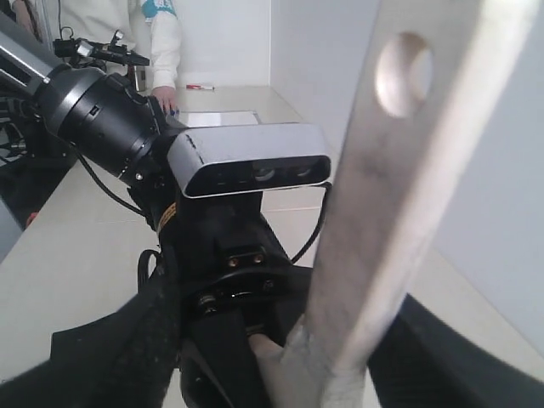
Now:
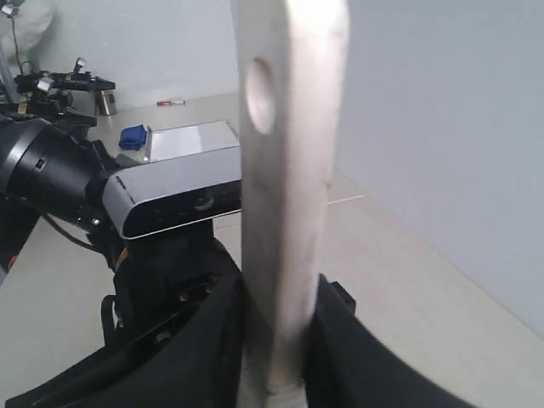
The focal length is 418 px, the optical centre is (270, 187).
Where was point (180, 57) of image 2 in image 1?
[216, 43]
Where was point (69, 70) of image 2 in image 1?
[106, 41]
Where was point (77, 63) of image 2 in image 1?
[115, 35]
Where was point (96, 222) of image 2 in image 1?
[139, 177]
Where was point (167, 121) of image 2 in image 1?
[194, 104]
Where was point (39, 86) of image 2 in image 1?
[79, 50]
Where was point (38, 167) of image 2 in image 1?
[92, 113]
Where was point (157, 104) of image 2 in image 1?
[186, 87]
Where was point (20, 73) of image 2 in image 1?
[60, 37]
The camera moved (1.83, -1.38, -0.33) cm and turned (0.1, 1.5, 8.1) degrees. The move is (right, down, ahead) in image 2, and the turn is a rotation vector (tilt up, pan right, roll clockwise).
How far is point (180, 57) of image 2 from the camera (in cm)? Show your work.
Same point in image 1: (216, 43)
Lens distortion: small
Corrected for the turn = (216, 43) rotated by (-0.1, -1.5, -8.1) degrees = (185, 53)
Disparity in x = 185 − 180 = 5 px, too small to triangulate
Depth by eye ≈ 172.2 cm
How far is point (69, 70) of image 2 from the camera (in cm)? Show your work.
Same point in image 1: (106, 41)
Lens distortion: small
Corrected for the turn = (106, 41) rotated by (-0.1, -1.5, -8.1) degrees = (74, 66)
Disparity in x = 74 − 69 = 5 px, too small to triangulate
Depth by eye ≈ 163.7 cm
